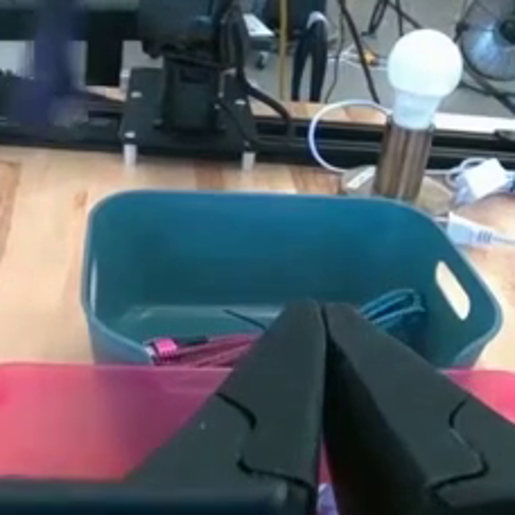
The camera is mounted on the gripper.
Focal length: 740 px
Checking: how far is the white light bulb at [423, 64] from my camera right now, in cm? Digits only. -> 54.9
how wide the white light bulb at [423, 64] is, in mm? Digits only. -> 52
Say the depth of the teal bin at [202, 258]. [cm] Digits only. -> 43.6
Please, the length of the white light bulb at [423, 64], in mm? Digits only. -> 74
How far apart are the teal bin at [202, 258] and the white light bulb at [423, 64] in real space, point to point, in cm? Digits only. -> 23.7
